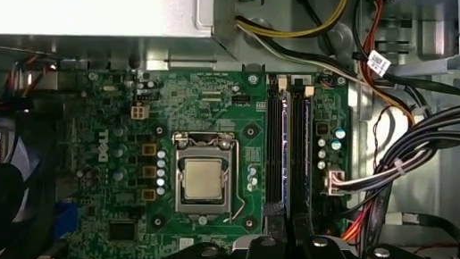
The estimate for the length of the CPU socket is 66 millimetres.
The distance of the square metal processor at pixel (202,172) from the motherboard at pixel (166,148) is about 36 millimetres.
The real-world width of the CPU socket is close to 44 millimetres.
